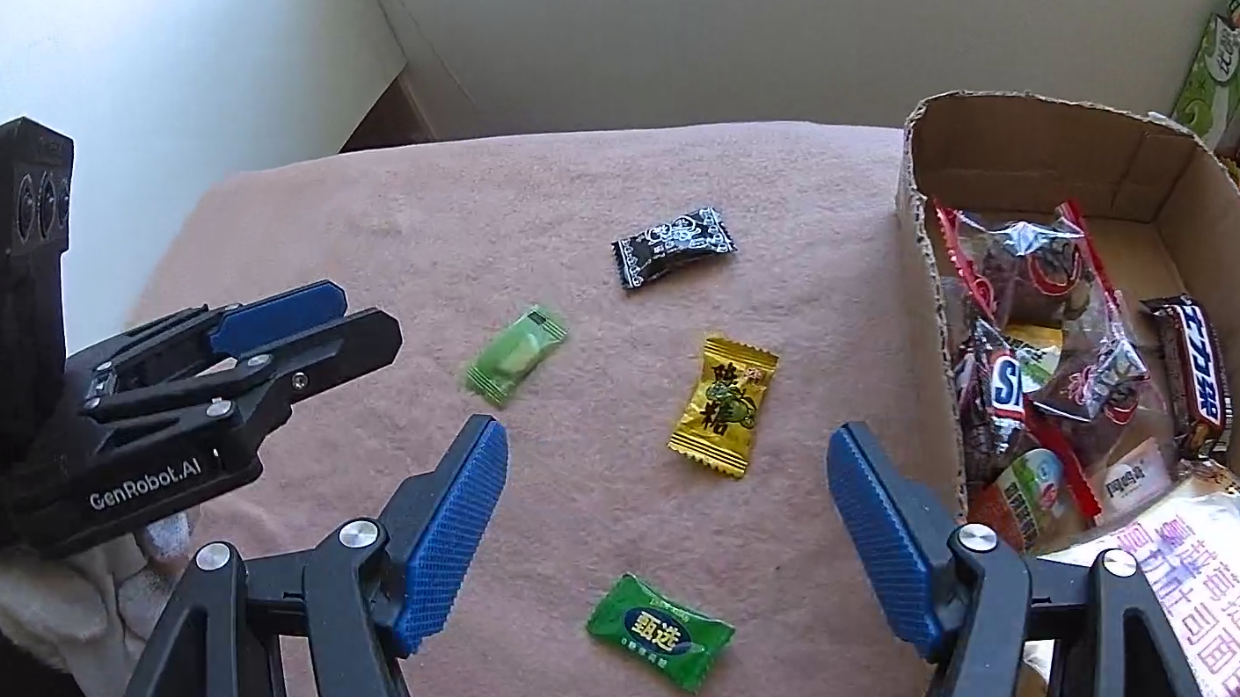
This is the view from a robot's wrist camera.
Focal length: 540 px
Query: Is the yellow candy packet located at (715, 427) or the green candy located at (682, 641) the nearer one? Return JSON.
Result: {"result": "green candy"}
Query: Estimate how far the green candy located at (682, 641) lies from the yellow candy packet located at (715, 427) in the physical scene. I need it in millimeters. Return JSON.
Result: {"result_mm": 75}
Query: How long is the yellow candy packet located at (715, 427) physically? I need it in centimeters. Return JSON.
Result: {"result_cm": 4.6}
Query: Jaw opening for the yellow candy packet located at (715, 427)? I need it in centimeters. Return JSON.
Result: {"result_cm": 2.4}
